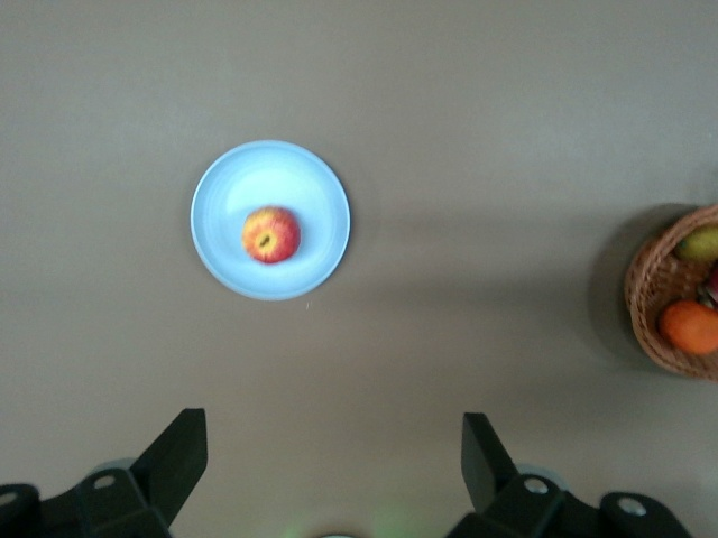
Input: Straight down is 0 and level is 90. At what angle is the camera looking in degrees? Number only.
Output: 13
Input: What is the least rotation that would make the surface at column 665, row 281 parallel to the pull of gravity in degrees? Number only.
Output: 84
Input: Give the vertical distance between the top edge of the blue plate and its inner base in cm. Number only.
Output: 1.5
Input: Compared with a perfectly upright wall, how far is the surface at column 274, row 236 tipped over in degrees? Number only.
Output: 87
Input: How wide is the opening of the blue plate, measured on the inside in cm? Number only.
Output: 18.9
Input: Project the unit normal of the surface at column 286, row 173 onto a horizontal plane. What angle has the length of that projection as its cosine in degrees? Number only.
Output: 83
